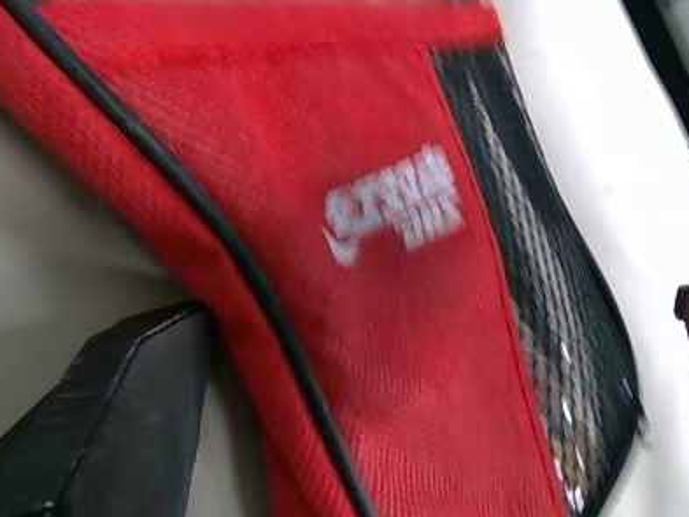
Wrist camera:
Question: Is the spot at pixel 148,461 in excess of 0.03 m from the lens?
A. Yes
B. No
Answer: A

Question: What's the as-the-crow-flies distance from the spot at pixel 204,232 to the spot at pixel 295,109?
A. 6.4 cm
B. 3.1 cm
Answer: B

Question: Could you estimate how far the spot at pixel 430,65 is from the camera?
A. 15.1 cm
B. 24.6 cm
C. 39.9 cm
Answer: A

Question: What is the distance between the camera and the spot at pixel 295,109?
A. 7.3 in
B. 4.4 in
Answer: B

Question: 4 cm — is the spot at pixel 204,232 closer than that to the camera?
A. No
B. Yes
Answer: A

